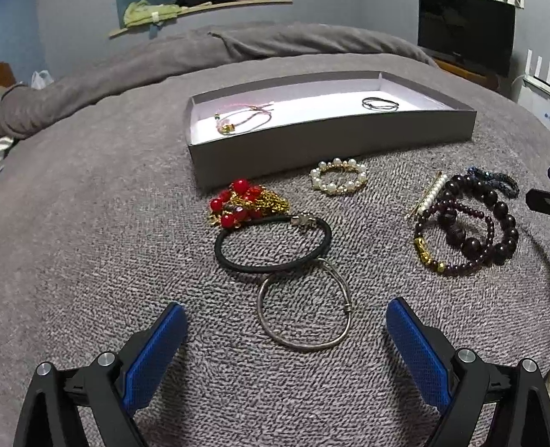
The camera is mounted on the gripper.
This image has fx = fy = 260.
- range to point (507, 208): 15.2 cm
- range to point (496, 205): 16.1 cm
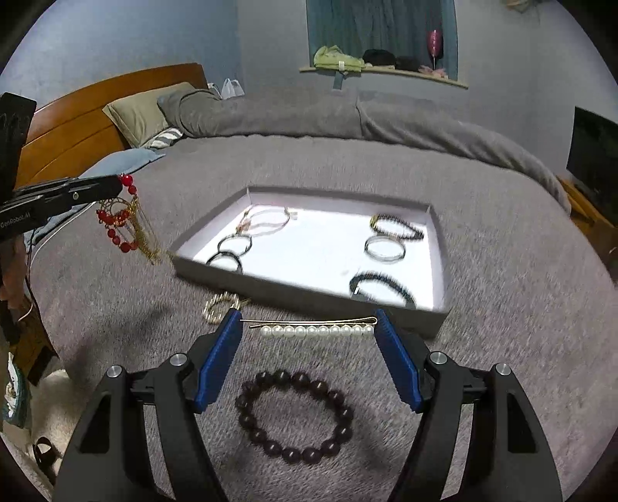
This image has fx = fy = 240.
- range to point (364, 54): 163.9 cm
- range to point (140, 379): 6.2 cm
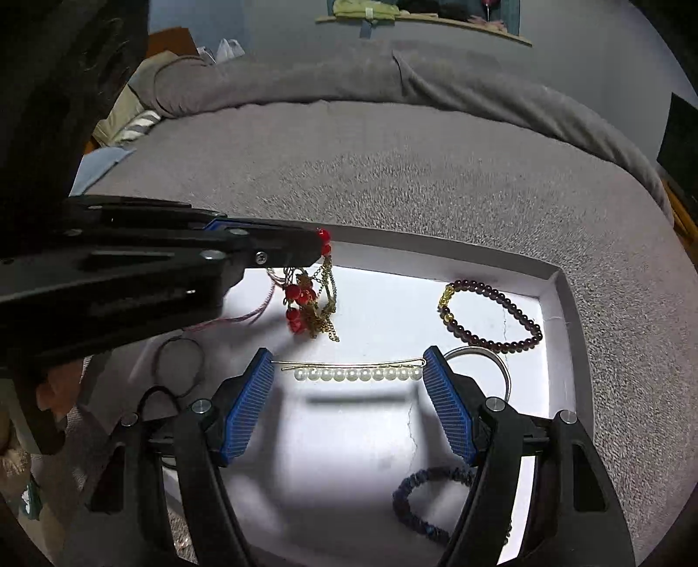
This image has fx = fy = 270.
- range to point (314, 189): 27.8 cm
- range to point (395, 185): 26.7 cm
